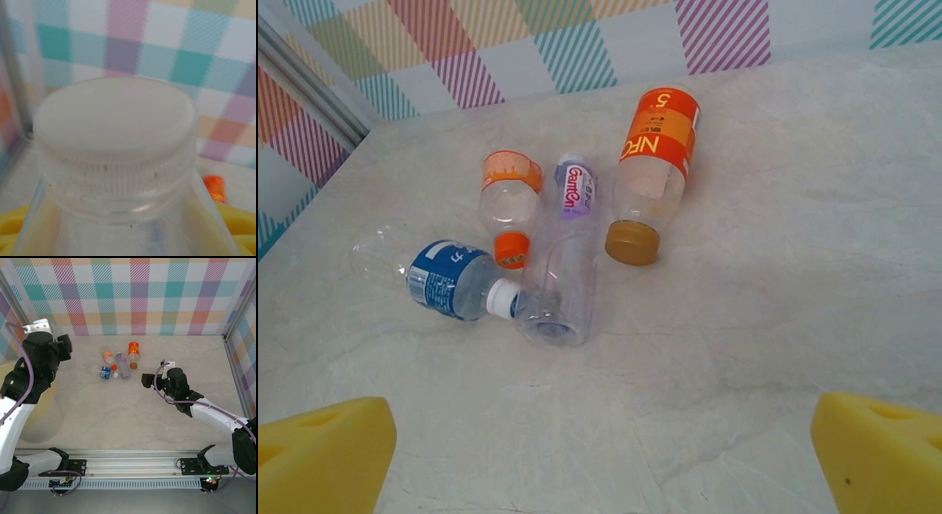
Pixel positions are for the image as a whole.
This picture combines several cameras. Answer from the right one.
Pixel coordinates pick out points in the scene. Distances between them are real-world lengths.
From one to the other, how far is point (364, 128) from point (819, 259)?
2.517 ft

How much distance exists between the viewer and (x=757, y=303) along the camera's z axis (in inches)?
11.20

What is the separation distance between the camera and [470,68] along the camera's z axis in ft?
1.855

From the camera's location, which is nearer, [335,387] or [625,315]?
[625,315]

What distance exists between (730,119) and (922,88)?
15.1 centimetres

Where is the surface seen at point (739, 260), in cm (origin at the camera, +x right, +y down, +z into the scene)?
(10.7, 0.2, 30.9)

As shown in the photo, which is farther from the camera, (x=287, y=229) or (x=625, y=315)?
(x=287, y=229)

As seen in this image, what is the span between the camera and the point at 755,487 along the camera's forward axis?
22.4 cm

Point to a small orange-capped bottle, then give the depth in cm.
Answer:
(510, 198), 37.0 cm

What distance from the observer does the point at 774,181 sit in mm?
340

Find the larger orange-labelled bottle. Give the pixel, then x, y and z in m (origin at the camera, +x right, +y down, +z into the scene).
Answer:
[655,161], at (0.048, -0.076, 0.330)

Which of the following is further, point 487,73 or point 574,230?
point 487,73

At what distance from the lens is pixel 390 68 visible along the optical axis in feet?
2.004

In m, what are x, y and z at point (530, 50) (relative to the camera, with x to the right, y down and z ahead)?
(-0.079, -0.256, 0.517)

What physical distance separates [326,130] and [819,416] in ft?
2.793

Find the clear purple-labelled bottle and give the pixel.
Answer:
(563, 267)

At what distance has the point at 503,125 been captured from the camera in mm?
556

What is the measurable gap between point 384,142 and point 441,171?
19.7 centimetres

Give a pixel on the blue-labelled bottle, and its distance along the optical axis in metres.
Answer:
[450, 281], 0.329 metres

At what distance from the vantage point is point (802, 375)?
0.248m

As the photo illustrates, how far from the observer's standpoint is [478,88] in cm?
59.4
